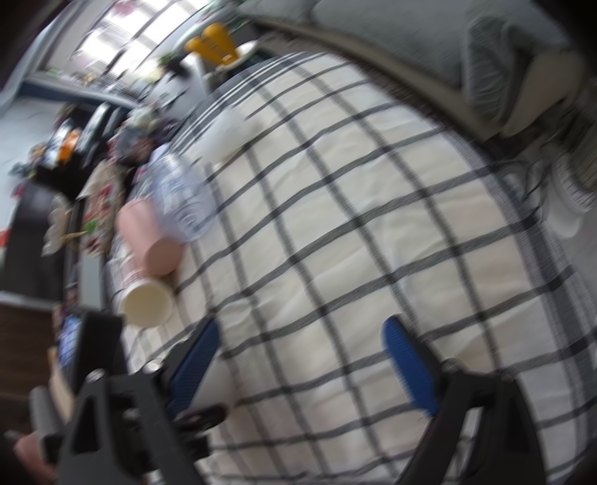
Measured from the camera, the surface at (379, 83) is 0.694 m away.
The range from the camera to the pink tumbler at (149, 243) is 0.220 m.
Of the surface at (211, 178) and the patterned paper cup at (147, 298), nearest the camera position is the patterned paper cup at (147, 298).
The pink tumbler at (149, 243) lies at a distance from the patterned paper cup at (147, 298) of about 0.066 m.
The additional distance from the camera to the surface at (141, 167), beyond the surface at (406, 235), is 0.411 m.
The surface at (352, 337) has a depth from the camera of 0.163 m.
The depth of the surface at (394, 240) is 0.162 m.
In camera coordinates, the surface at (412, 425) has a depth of 0.127 m.
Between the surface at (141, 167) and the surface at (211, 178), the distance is 0.534 m.
